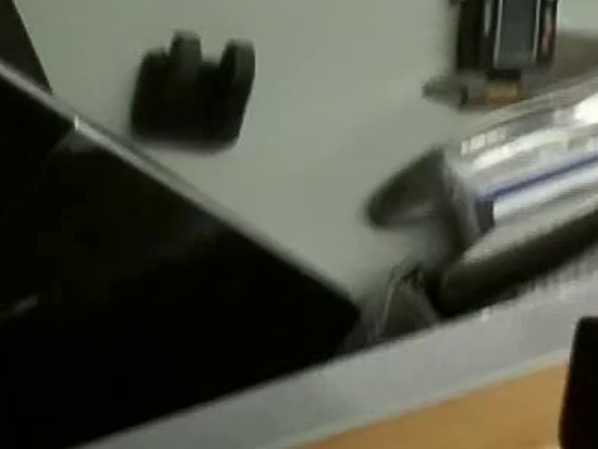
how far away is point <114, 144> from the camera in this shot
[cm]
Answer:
Around 38.2 cm
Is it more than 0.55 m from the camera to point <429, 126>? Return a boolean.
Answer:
False
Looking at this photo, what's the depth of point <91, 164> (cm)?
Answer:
Around 38.1 cm
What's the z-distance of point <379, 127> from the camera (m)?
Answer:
Around 0.439 m
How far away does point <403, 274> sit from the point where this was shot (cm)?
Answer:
Around 43.2 cm
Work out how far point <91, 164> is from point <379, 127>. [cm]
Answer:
Around 11.8 cm
